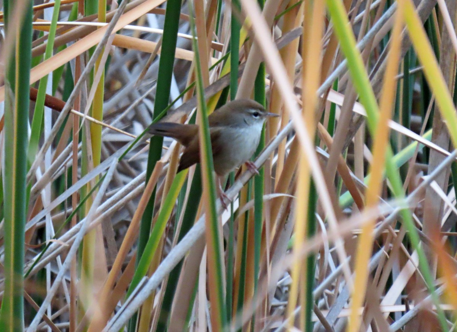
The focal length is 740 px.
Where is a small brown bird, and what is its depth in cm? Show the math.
Pixel: (224, 135)
Endpoints: (152, 134), (278, 115)
Apparent size = sqrt((278 - 152)^2 + (134 - 115)^2) = 127 px
Actual size: about 12.5 cm
Depth = focal length * actual size / apparent size = 740 * 12.5 / 127 = 72.8 cm
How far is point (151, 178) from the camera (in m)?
0.57
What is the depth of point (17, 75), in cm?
46.7
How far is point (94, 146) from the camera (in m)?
0.63
